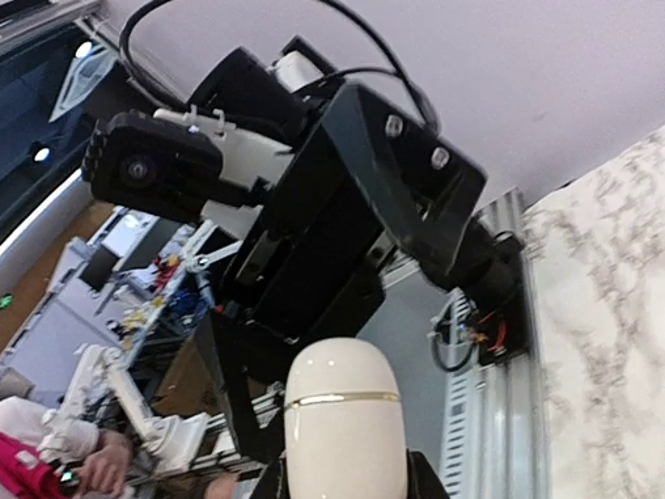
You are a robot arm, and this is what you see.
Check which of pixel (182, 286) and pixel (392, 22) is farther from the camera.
Probably pixel (182, 286).
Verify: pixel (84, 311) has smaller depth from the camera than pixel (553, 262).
nope
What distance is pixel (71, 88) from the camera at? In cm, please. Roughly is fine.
Approximately 366 cm.
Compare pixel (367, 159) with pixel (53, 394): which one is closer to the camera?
Pixel (367, 159), it seems.
